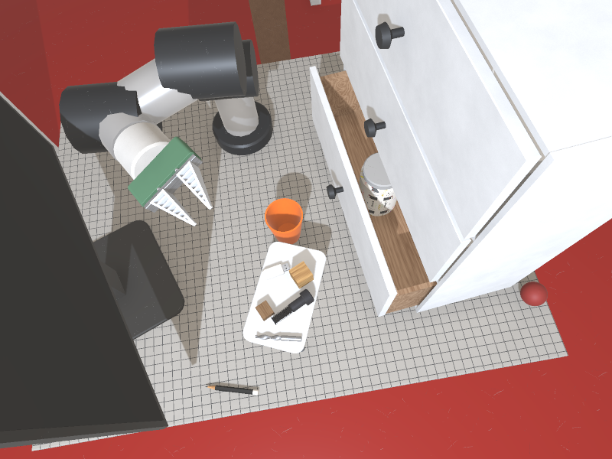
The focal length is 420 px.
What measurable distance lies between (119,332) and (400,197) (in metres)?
0.466

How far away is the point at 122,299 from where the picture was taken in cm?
78.2

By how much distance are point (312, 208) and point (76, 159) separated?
0.537 meters

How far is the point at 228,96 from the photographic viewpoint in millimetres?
601

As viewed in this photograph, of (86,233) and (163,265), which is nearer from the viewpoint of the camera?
(86,233)

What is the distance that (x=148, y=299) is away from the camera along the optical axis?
30.68 inches

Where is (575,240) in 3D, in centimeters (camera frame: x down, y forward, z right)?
(1.5, 55.0, 35.4)

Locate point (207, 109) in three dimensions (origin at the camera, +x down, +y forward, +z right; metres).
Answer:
(-0.274, 0.960, -0.225)

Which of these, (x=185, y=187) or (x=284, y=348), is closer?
(x=284, y=348)

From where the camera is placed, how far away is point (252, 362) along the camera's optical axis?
73.4 cm

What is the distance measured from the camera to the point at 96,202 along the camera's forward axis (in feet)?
2.883

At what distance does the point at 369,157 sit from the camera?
2.419ft

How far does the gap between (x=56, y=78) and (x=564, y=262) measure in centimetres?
264.0

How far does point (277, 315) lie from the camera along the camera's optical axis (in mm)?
675

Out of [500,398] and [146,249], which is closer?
[146,249]

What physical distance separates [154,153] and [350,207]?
1.112 ft

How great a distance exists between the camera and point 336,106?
35.02 inches

